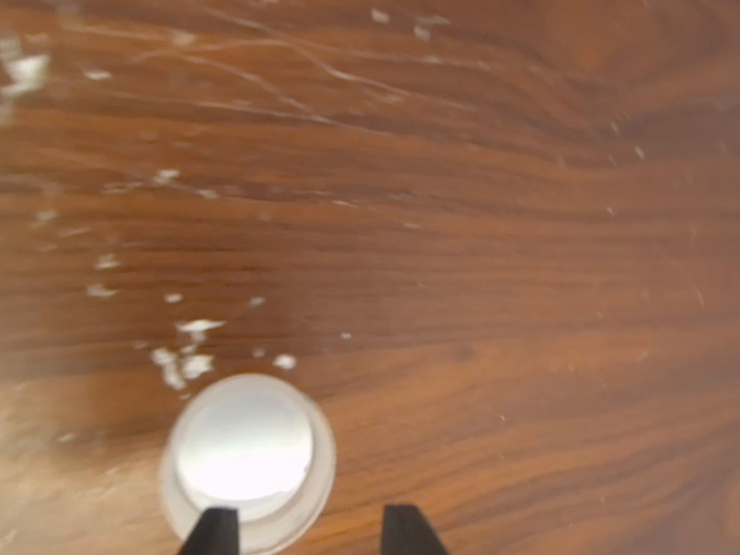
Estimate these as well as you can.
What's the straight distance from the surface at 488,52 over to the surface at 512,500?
around 14.3 cm
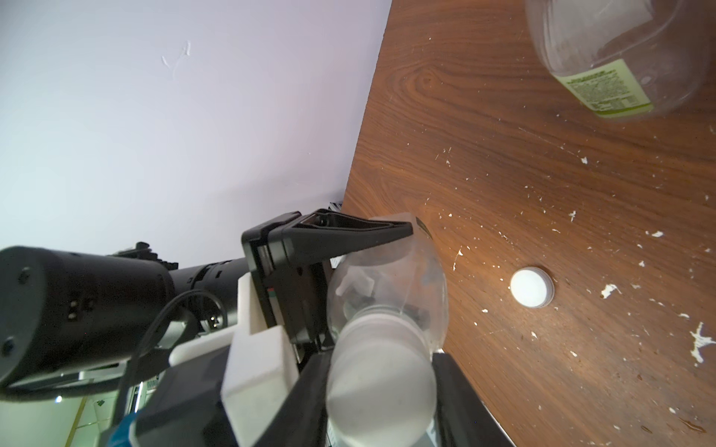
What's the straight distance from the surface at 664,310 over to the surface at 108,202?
around 74.5 cm
